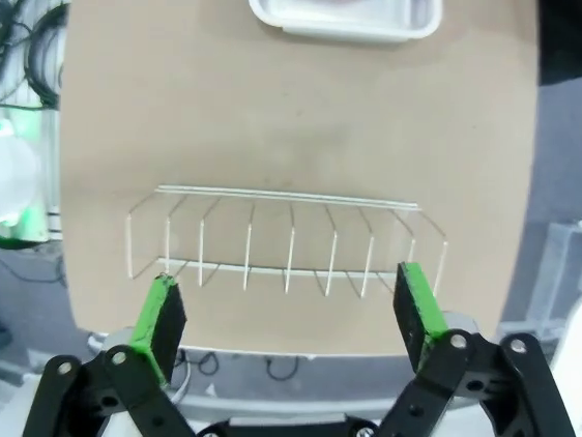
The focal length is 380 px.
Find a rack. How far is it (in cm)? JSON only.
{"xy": [330, 239], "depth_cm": 42.7}
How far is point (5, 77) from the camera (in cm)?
51.2
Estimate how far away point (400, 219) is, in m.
0.42
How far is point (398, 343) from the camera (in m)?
0.45
